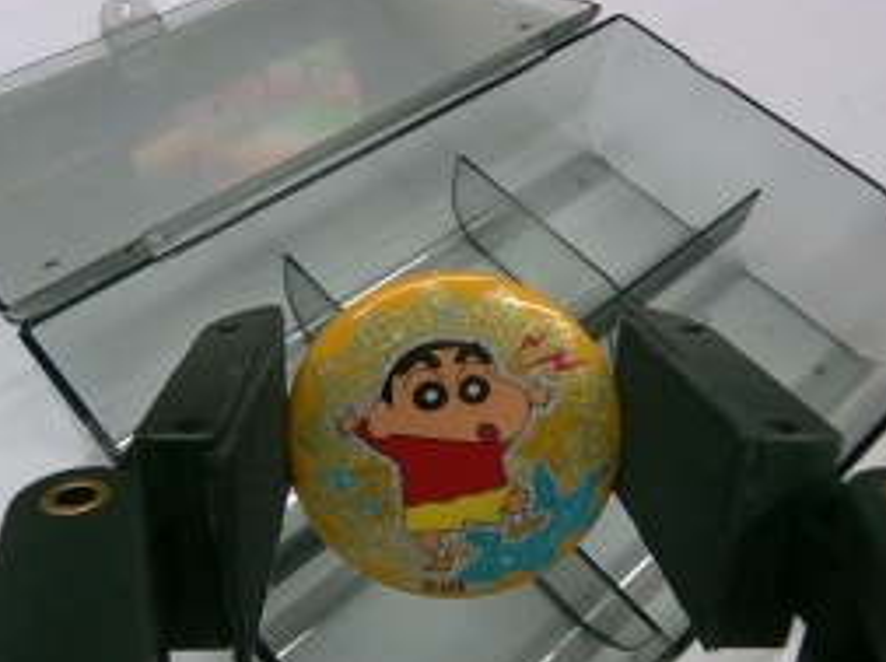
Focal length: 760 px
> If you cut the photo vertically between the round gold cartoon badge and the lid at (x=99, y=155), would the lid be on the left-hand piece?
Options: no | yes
yes
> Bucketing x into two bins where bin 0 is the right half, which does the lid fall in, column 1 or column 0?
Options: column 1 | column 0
column 1
